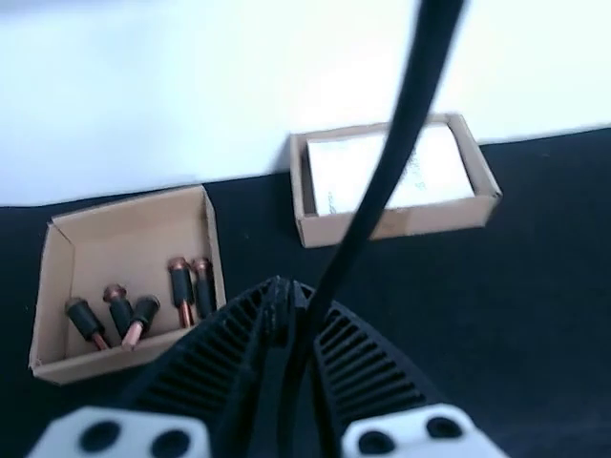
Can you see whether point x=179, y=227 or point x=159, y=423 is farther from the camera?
Point x=179, y=227

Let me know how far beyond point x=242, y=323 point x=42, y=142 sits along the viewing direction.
33.3 cm

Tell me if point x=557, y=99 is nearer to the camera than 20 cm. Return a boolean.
False

